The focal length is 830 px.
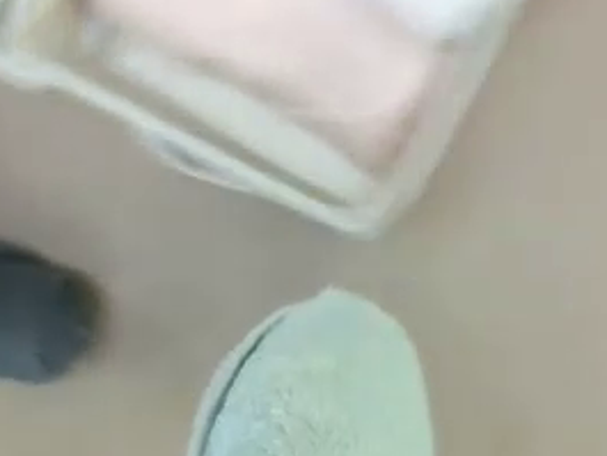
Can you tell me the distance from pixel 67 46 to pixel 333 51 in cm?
15.5

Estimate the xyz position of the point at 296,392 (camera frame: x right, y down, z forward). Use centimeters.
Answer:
(-0.1, 3.0, 14.7)

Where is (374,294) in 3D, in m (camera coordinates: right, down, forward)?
(0.046, 0.042, 0.535)

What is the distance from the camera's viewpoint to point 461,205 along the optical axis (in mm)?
534

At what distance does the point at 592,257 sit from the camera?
1.753 ft

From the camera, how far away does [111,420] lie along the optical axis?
0.539m

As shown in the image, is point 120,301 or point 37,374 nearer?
point 37,374

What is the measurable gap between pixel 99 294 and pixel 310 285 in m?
0.139

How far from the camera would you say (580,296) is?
1.755 ft

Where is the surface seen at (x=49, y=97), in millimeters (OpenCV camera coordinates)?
(-168, -91, 537)

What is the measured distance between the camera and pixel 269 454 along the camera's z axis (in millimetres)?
131

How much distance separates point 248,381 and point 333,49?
0.332 m

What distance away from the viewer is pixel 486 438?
1.761ft

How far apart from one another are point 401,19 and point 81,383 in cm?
31.2

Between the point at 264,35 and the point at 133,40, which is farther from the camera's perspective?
the point at 133,40

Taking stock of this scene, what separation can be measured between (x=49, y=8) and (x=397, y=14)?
18.8 cm

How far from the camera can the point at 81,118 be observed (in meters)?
0.537

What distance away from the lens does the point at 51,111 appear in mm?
538

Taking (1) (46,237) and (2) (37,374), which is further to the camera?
(1) (46,237)

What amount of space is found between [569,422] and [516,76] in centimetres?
23.5

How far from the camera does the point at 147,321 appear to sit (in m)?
0.538
